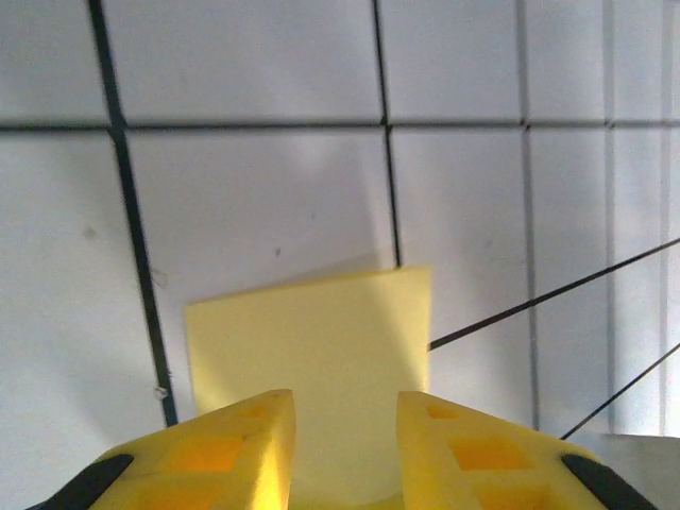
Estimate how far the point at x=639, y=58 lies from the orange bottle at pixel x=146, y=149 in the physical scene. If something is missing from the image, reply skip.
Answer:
skip
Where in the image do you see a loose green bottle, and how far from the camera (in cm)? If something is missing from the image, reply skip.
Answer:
skip
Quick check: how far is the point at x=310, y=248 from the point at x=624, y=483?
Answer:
It comes to 11.5 centimeters.
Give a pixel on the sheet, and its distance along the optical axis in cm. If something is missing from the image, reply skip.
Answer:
x=319, y=340, 16.0 centimeters
